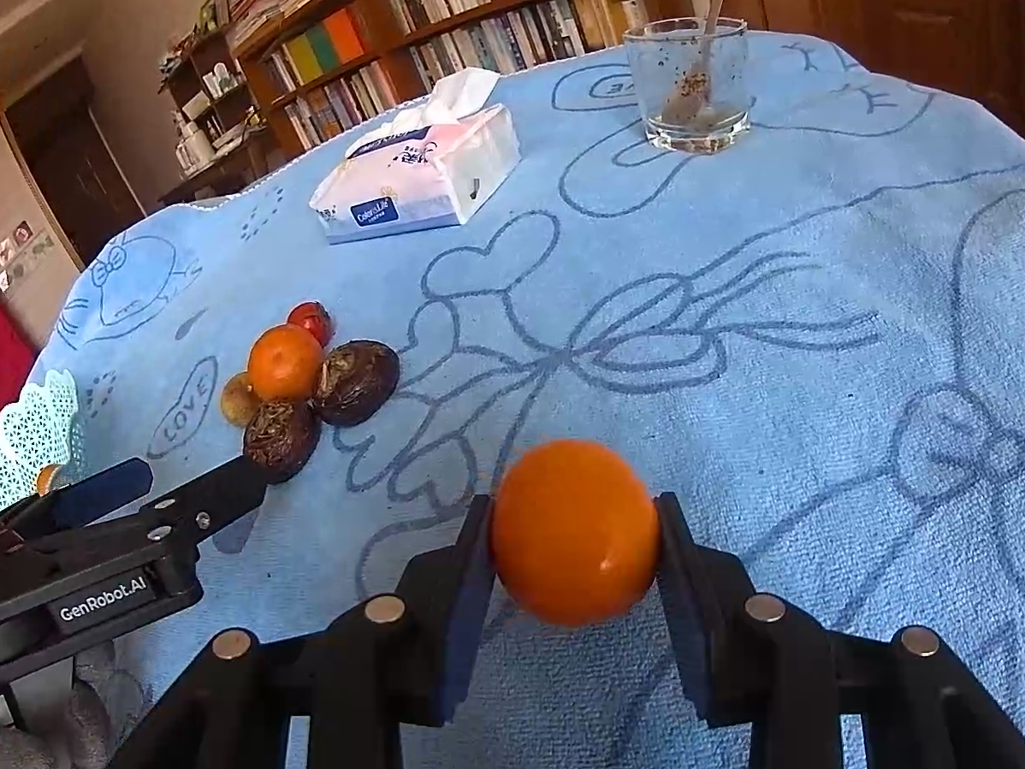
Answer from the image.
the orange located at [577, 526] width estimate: 1.4 inches
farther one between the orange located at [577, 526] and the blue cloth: the blue cloth
